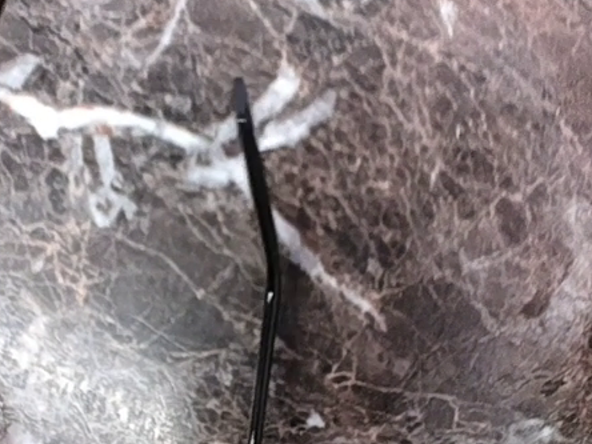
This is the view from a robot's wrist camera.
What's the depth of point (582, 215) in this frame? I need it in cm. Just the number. 9.5
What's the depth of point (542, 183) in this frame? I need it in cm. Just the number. 9.4
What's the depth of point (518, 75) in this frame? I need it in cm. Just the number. 9.4
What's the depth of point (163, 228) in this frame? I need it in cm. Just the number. 9.4
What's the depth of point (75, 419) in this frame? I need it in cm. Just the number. 9.6
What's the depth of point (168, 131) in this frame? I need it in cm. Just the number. 9.4
